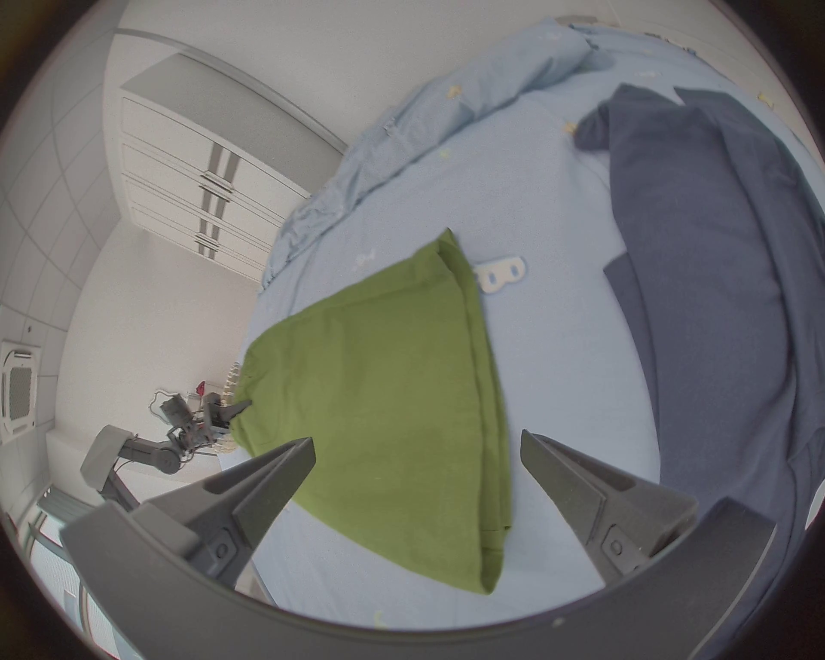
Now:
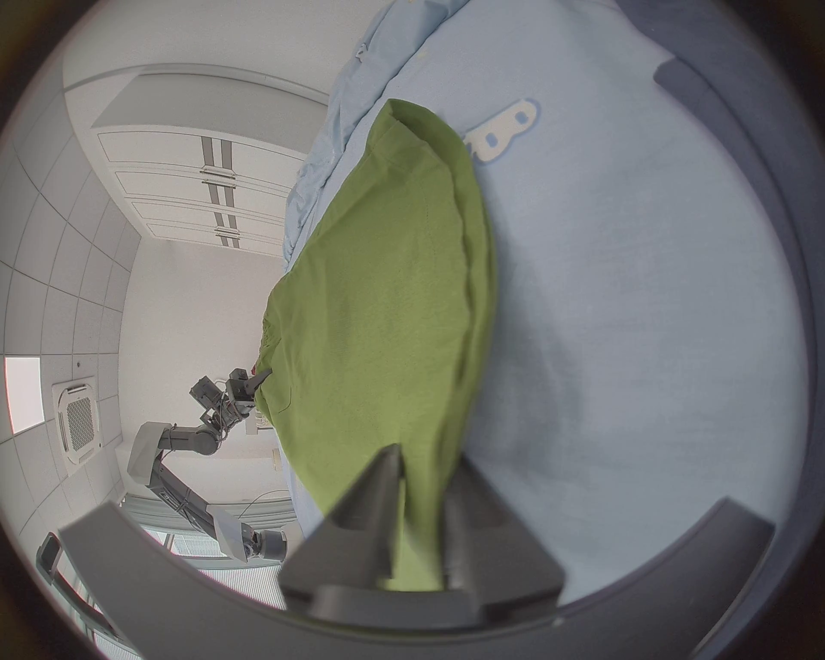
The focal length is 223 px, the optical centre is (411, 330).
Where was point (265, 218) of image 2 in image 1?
[249, 239]
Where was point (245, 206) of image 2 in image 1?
[233, 222]
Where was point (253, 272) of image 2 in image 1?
[222, 287]
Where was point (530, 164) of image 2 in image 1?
[515, 308]
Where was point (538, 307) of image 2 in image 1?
[507, 395]
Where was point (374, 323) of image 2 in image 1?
[394, 388]
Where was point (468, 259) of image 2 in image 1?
[471, 362]
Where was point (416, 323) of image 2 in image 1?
[432, 395]
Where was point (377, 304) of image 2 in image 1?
[399, 375]
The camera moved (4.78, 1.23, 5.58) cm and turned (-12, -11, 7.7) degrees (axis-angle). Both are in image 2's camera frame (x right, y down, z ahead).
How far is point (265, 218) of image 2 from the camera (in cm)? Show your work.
Same point in image 1: (249, 239)
Lens distortion: too large to triangulate
Depth by eye ≈ 146.9 cm
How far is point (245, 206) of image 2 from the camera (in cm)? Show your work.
Same point in image 1: (233, 222)
Lens distortion: too large to triangulate
Depth by eye ≈ 128.4 cm
